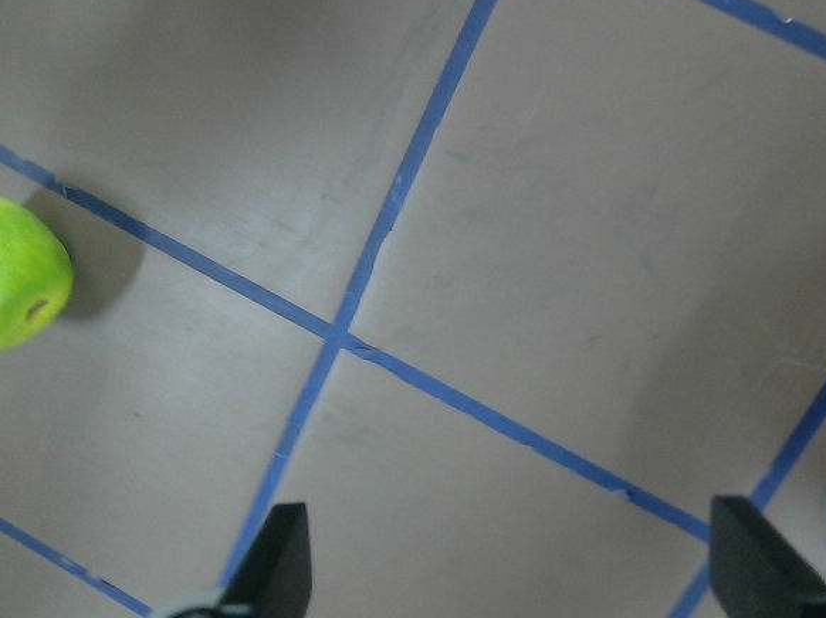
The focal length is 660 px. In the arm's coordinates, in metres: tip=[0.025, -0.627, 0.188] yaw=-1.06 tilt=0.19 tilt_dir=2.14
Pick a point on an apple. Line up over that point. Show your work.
Apple: pixel (36, 267)
Where the gripper would land: (548, 342)
Gap right in the picture ≈ -0.275 m
Gap up in the picture ≈ 0.044 m
Picture right, in the arm's axes = (cos(yaw), sin(yaw)) = (cos(-1.06), sin(-1.06)) = (0.489, -0.872)
Picture up, in the arm's axes = (-sin(yaw), cos(yaw)) = (0.872, 0.489)
Move = gap right × picture right + gap up × picture up = -0.275 × (0.489, -0.872) + 0.044 × (0.872, 0.489) = (-0.096, 0.261) m
Goal = tip + move = (0.025, -0.627) + (-0.096, 0.261) = (-0.071, -0.366) m
Distance to move = √((-0.096)² + 0.261²) = 0.278 m
Already lined up (within 0.02 m)? 0.278 ≥ 0.02, so no
